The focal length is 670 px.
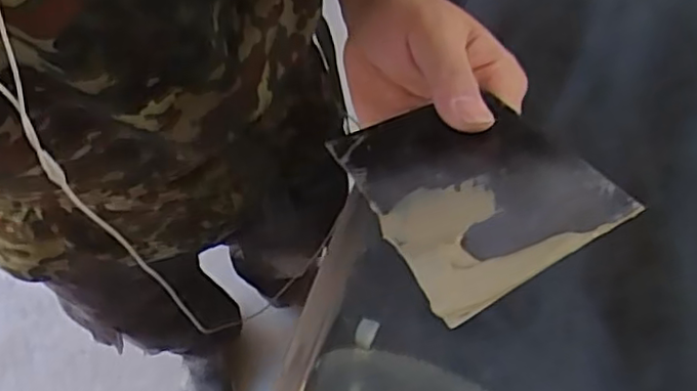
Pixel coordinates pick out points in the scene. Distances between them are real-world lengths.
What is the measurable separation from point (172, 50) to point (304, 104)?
25.3cm

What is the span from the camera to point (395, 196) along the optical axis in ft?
0.895

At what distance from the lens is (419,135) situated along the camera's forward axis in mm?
299

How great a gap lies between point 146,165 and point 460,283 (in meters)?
0.339

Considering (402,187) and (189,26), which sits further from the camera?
(189,26)

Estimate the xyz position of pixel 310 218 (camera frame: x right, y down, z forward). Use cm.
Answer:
(-4.3, 2.6, 76.1)

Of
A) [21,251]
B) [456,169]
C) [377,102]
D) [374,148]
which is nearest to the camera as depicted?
[456,169]

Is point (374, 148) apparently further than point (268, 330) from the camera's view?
No

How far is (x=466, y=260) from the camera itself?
230 millimetres

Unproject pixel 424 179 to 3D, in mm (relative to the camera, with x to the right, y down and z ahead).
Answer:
(31, -6, 275)

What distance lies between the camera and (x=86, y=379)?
51.46 inches

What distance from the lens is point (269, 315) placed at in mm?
1269

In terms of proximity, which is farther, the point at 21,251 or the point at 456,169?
the point at 21,251

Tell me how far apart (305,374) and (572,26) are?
0.943 ft

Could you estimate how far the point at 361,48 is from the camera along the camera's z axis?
0.360 metres

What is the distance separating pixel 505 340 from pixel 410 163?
0.134 m

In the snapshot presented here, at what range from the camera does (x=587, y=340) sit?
0.358 m

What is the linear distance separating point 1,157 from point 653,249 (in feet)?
1.230

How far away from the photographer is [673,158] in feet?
1.300

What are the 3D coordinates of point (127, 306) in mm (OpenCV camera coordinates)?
(-242, 122, 738)

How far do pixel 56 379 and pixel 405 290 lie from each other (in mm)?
1148

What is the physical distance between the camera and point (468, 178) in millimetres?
265

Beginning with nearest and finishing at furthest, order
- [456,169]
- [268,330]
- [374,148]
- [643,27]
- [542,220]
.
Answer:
[542,220] → [456,169] → [374,148] → [643,27] → [268,330]
